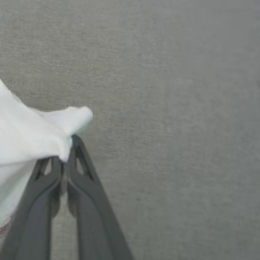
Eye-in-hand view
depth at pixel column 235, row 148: 25.4 cm.
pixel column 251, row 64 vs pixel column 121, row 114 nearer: Pixel column 121, row 114.
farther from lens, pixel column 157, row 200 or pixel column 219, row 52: Pixel column 219, row 52.
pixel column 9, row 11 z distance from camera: 27.3 cm.
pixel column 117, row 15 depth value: 29.7 cm.
